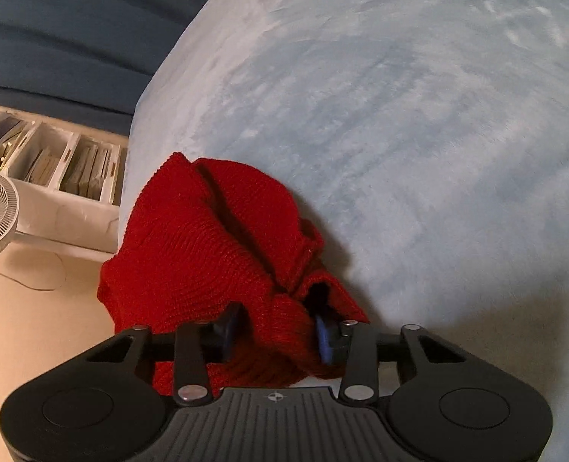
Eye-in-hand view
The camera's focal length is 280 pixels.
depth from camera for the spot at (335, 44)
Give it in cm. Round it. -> 24 cm, roughly.
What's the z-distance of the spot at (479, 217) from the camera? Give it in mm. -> It's about 127 mm away.
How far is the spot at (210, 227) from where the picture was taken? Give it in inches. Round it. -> Depth: 7 in.
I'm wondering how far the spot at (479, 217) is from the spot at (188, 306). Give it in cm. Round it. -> Best guess: 17 cm.
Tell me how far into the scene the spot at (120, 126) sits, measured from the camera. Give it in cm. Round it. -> It's about 115 cm away.
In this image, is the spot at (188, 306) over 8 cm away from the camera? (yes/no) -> yes
